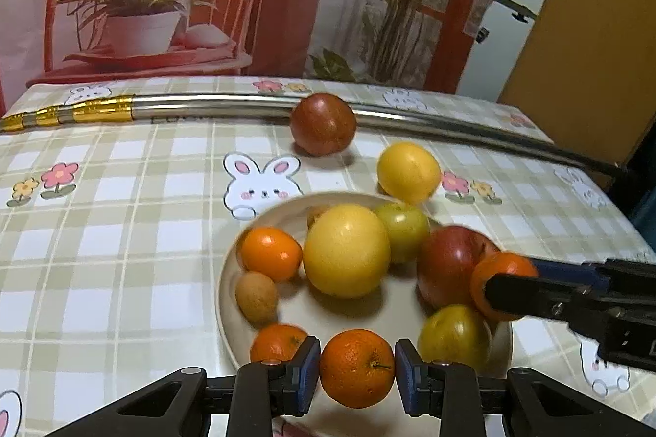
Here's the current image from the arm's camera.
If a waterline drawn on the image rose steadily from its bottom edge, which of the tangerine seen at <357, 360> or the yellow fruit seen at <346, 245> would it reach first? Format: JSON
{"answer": "the tangerine"}
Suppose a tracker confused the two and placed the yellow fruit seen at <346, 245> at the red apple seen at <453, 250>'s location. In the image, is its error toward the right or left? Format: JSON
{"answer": "right"}
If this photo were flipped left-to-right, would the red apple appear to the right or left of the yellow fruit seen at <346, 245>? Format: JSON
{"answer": "left"}
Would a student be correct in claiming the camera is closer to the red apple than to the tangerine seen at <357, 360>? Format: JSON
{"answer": "no"}
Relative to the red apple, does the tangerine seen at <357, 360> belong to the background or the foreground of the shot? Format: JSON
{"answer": "the foreground"}
